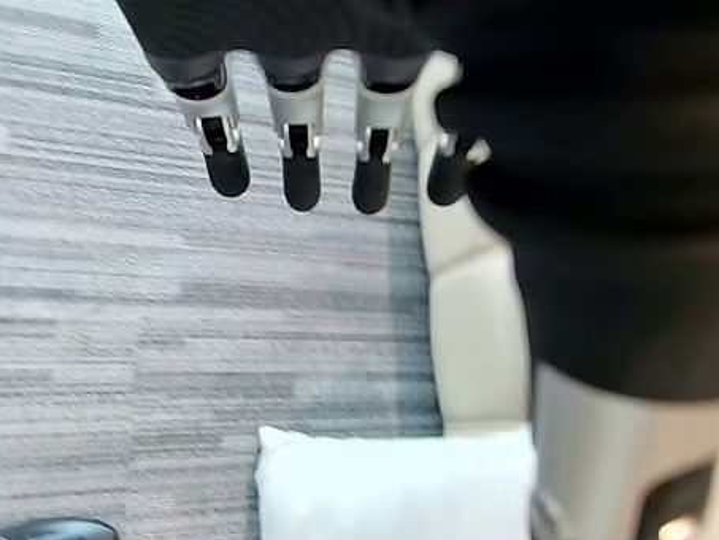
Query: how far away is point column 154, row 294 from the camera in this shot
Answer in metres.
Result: I'd estimate 0.621 metres.
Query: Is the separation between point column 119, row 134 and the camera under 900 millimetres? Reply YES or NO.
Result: YES.
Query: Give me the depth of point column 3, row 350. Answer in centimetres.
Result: It's 56.2 centimetres away.
